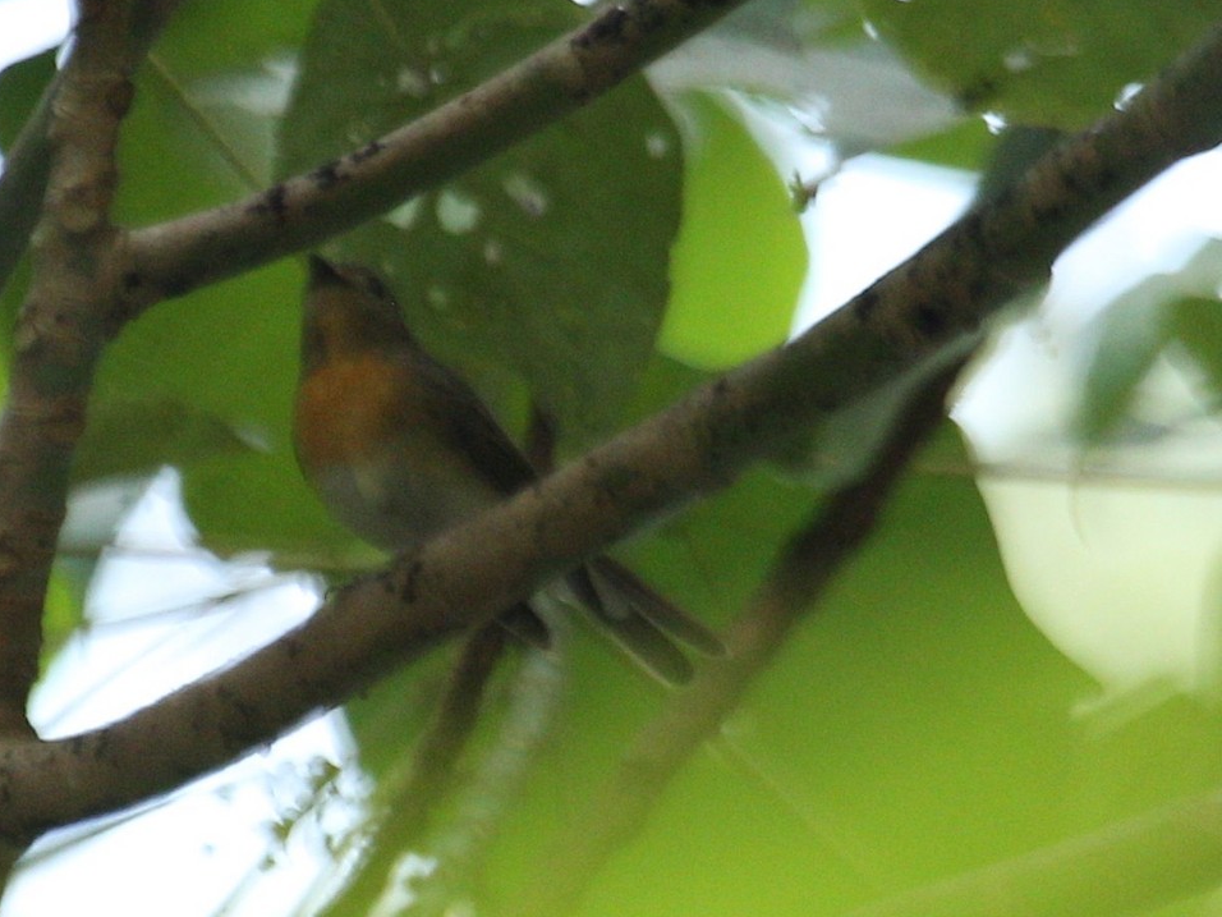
### What is the distance between pixel x=1041, y=13 and the bird @ x=439, y=461, measured point to point, in centimetres?
23.3 centimetres

### Which is closer to the camera if you compare the bird and pixel x=1041, y=13?
Pixel x=1041, y=13

### How far is pixel x=311, y=518 from me, looking through this camera, in centimetres?
62.9 centimetres

### Estimate the camera's range to pixel x=88, y=248. Use centimetres.
50.2 centimetres

### If I'm looking through this camera, how far away is pixel x=1007, y=33, in centimetres?
55.0 centimetres

